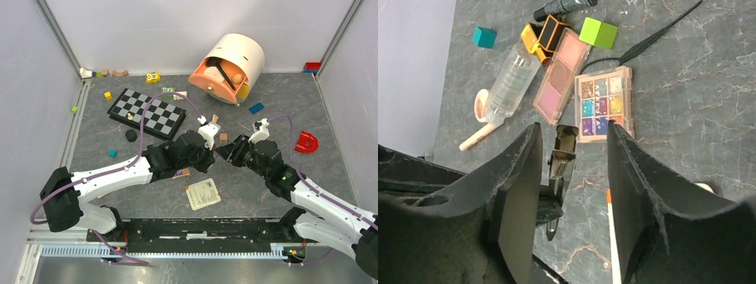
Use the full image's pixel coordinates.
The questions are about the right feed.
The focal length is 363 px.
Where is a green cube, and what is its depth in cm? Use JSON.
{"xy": [598, 33], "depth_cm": 35.3}
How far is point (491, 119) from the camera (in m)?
0.49
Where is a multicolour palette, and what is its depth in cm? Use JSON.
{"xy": [603, 104], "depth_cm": 35.8}
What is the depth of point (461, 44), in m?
0.66
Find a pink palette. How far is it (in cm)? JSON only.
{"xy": [561, 74], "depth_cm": 41.3}
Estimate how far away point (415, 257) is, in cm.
4.3
